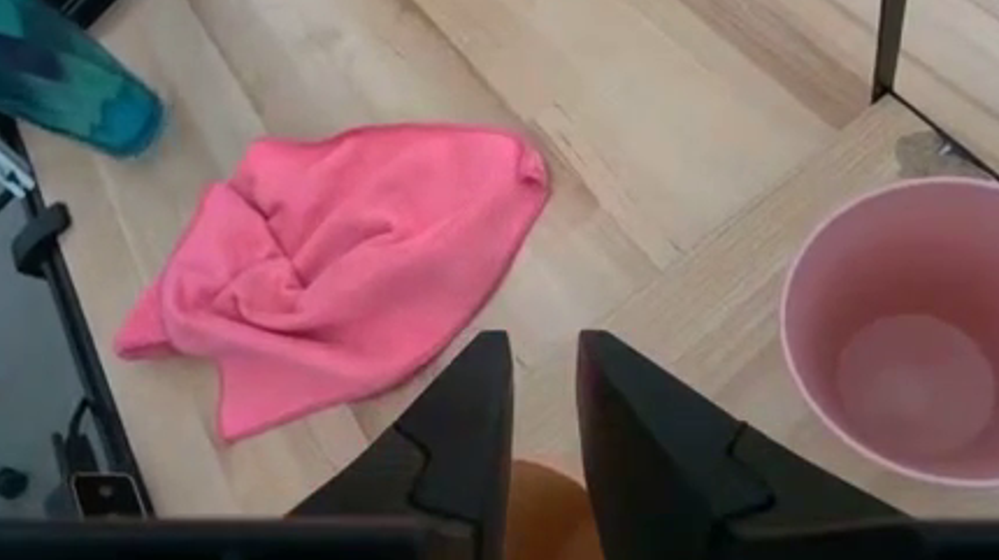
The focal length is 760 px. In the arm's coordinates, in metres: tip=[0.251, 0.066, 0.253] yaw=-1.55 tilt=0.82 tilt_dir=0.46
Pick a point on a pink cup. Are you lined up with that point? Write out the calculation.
Pink cup: pixel (960, 303)
Where the gripper would land if lowered straight down: (757, 469)
Error right in the picture ≈ 0.082 m
Error up in the picture ≈ 0.051 m
Picture right, in the arm's axes = (cos(yaw), sin(yaw)) = (cos(-1.55), sin(-1.55)) = (0.021, -1.000)
Picture up, in the arm's axes = (-sin(yaw), cos(yaw)) = (1.000, 0.021)
Move = error right × picture right + error up × picture up = 0.082 × (0.021, -1.000) + 0.051 × (1.000, 0.021) = (0.053, -0.081) m
Goal = tip + move = (0.251, 0.066) + (0.053, -0.081) = (0.304, -0.015) m
Distance to move = √(0.053² + (-0.081)²) = 0.097 m
Lined up (within 0.02 m)? 0.097 ≥ 0.02, so no
